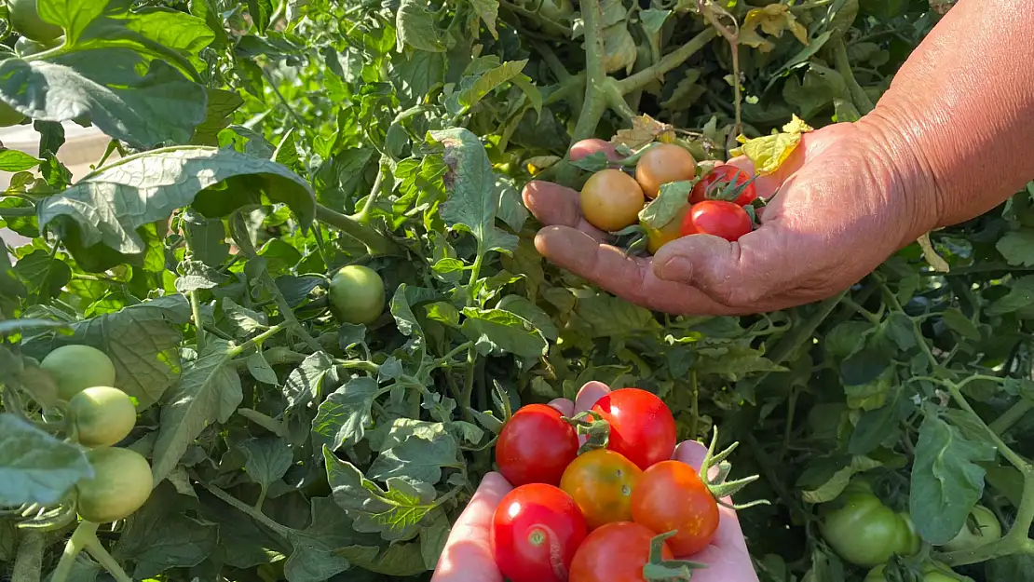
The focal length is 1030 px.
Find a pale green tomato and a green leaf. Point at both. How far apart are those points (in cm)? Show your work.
Pale green tomato: pixel (114, 485), depth ≈ 39.5 cm
Green leaf: pixel (162, 195), depth ≈ 40.7 cm
Gap in the image plane ≈ 11.3 cm
Depth gap = 40.7 − 39.5 = 1.2 cm
Distance = √(gap in the image plane² + depth gap²) = √(11.3² + 1.2²) = 11.4 cm
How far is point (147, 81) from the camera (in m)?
0.435
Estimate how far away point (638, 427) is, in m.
0.573
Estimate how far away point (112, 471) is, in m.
0.396
